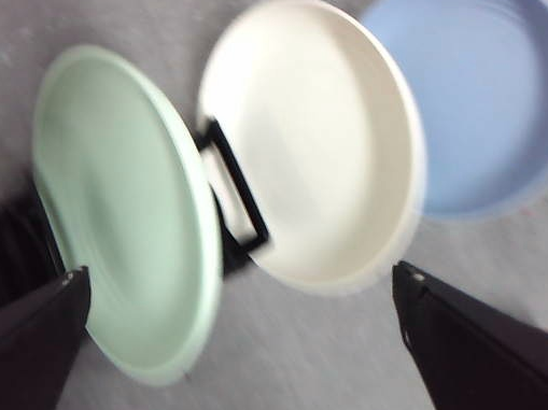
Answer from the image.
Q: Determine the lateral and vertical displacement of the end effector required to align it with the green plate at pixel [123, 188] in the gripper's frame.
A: Left 3.0 inches, down 1.6 inches.
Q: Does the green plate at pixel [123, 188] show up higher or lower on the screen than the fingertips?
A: Higher.
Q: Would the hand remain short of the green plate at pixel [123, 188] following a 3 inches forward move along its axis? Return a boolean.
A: True
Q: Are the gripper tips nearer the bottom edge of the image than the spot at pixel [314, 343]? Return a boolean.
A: False.
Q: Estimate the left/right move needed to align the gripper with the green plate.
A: Left 3.0 inches.
